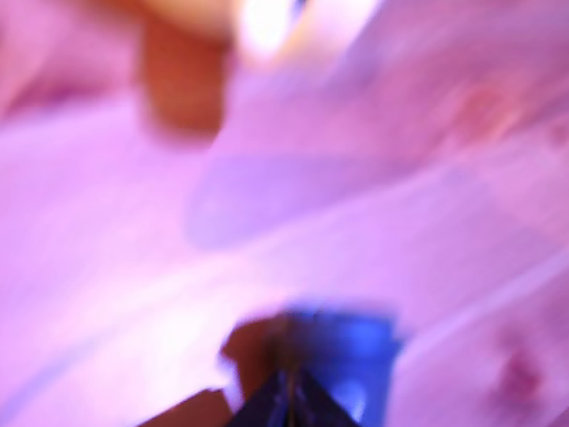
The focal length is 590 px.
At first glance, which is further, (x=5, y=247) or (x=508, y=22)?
(x=508, y=22)

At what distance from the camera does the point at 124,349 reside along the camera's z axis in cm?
14.5

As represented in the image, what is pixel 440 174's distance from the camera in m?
0.22

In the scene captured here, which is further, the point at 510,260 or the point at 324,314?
the point at 510,260

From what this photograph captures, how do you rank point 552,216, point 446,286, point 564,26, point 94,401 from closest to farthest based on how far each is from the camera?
point 94,401 → point 446,286 → point 552,216 → point 564,26

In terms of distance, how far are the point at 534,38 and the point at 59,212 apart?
0.22 meters

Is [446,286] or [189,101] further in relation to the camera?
[446,286]

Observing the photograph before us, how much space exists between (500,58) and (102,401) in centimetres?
20.5

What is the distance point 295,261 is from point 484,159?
96 millimetres

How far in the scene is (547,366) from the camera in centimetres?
21.2

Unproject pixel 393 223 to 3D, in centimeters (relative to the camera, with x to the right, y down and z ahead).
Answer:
(3.7, 0.4, 19.9)

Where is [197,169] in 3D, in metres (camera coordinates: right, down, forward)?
(-0.025, -0.013, 0.170)

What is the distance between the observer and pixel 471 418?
0.19 metres

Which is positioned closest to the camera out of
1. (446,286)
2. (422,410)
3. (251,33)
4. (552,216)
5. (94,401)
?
(94,401)

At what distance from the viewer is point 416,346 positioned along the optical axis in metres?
0.19

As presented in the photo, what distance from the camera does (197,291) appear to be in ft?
0.52

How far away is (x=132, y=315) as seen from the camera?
149mm

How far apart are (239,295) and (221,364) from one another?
2.0 cm

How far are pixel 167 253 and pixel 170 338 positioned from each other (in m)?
0.02

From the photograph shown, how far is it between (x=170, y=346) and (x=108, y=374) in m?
0.02

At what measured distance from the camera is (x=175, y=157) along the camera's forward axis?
16.8 centimetres

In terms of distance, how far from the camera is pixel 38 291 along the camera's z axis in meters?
0.14

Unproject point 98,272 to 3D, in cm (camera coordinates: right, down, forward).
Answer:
(-4.7, 1.5, 14.8)
